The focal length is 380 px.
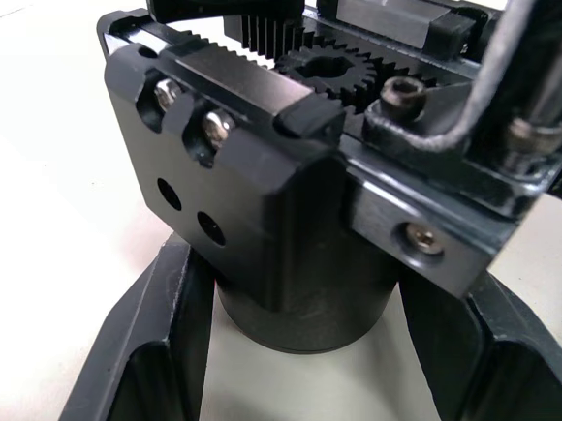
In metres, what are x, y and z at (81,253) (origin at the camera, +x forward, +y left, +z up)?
(0.107, 0.056, -0.012)

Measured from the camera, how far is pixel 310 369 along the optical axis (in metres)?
0.091

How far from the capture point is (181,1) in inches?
2.57

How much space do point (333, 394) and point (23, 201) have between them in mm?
107

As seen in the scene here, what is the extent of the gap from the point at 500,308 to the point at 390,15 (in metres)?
0.052

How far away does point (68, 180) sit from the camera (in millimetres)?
125

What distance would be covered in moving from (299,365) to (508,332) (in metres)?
0.047

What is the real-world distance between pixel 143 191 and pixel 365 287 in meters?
0.044

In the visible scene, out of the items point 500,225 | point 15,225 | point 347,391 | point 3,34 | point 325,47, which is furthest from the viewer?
point 3,34

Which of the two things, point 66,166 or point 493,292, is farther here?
point 66,166

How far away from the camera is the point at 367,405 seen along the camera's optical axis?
0.086 meters

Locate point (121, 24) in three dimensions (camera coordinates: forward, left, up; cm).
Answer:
(6.4, 2.7, 3.2)

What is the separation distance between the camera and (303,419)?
0.276 ft

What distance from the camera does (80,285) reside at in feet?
0.332

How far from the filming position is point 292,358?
0.092 m

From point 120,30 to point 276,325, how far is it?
2.41 inches

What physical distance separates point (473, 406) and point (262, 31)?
0.264 ft

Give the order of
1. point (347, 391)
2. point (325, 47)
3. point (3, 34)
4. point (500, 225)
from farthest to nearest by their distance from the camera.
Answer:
point (3, 34) → point (347, 391) → point (325, 47) → point (500, 225)

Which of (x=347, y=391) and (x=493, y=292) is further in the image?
(x=347, y=391)

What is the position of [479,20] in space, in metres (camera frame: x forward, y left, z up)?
(0.063, -0.033, 0.031)

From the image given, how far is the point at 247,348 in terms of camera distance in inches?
3.65

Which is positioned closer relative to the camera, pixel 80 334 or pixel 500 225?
pixel 500 225

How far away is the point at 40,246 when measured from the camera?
10.8 cm
